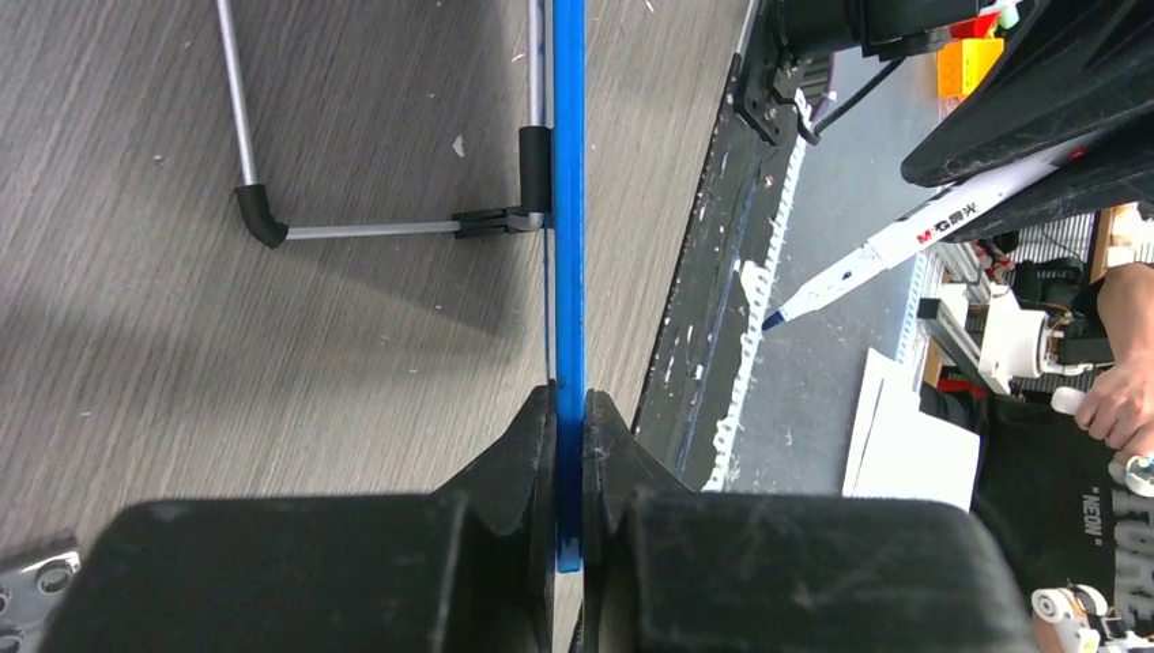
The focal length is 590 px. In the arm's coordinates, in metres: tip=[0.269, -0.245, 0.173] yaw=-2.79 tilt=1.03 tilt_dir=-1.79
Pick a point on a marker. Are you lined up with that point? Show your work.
Marker: at (964, 203)
Where the gripper would land if lowered straight down: (336, 351)
Offset right in the picture ≈ 0.070 m
Offset up in the picture ≈ 0.050 m
Picture right, in the arm's axes = (cos(yaw), sin(yaw)) = (cos(-2.79), sin(-2.79)) = (-0.939, -0.344)
Picture up, in the arm's axes = (-sin(yaw), cos(yaw)) = (0.344, -0.939)
Move = offset right · picture right + offset up · picture up = 0.070 · (-0.939, -0.344) + 0.050 · (0.344, -0.939) = (-0.049, -0.071) m
Goal = tip + move = (0.269, -0.245) + (-0.049, -0.071) = (0.220, -0.316) m
Distance to move = √((-0.049)² + (-0.071)²) = 0.086 m
Lined up (within 0.02 m)? 0.086 ≥ 0.02, so no
